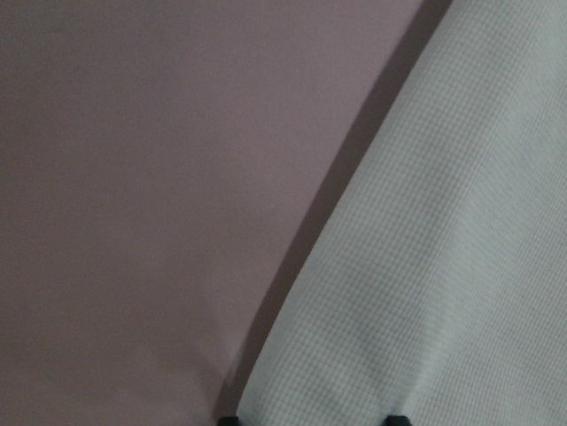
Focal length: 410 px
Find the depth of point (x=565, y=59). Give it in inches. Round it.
7
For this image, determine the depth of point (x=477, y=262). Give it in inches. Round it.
7
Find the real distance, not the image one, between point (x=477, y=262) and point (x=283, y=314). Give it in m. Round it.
0.08
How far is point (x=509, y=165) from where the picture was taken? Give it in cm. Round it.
17
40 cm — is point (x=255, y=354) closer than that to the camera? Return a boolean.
True
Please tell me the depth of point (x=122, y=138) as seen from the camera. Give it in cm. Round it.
15
